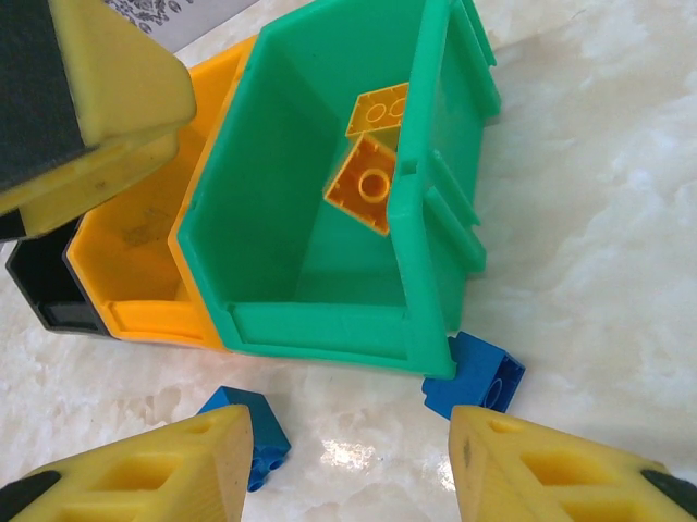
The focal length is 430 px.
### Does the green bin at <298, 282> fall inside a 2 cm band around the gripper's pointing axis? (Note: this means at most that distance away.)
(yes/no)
no

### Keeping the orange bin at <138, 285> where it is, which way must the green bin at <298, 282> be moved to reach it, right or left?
left

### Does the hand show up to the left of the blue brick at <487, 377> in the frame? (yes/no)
yes

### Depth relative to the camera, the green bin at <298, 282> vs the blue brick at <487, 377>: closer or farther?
farther

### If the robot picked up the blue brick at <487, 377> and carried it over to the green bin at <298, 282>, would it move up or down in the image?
up

